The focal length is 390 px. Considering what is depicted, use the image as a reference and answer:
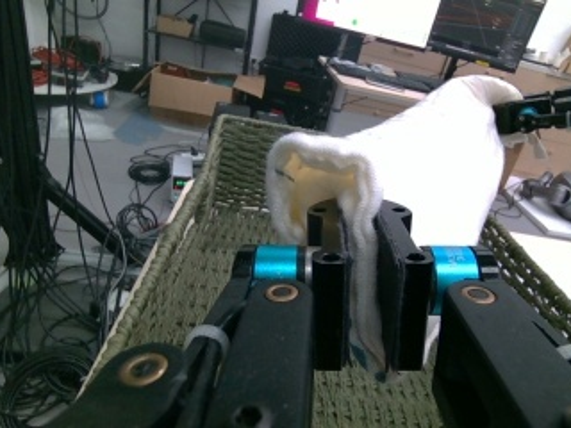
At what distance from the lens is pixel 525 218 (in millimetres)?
2279

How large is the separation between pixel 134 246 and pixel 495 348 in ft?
4.587

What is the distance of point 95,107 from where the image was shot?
100.29 inches

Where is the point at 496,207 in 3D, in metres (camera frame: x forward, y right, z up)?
(2.349, 1.344, 0.039)

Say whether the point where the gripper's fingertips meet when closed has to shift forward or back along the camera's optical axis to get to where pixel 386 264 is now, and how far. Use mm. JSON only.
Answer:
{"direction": "back", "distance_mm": 27}

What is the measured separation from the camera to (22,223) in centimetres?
106.8

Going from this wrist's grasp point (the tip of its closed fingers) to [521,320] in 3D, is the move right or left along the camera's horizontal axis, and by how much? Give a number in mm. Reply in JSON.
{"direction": "right", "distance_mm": 19}

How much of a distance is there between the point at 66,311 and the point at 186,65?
7.929 feet

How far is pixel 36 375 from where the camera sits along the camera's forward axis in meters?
0.925

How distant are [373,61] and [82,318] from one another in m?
2.155

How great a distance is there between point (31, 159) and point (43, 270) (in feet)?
1.013

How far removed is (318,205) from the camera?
110mm

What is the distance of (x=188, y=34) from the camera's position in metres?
2.792

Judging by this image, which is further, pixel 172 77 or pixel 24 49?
pixel 172 77

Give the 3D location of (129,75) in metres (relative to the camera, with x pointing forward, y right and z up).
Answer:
(2.842, -1.100, 0.982)

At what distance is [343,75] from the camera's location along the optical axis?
1.617 m

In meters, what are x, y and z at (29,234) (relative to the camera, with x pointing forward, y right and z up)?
(1.065, -0.665, -0.054)

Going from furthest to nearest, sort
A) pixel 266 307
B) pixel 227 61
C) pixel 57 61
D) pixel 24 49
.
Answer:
1. pixel 227 61
2. pixel 57 61
3. pixel 24 49
4. pixel 266 307

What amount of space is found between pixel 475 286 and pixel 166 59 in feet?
10.903

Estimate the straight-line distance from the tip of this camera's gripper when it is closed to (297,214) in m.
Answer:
0.017

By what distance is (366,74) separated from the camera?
5.454ft

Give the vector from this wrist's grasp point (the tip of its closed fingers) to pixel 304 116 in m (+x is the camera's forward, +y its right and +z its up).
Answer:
(2.792, 0.127, 0.736)

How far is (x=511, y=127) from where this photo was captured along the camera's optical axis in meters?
0.283

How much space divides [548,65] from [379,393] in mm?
3311

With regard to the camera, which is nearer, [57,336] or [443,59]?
[57,336]

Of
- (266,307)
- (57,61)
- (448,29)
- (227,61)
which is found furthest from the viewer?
(227,61)

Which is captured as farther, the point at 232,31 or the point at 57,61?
the point at 232,31
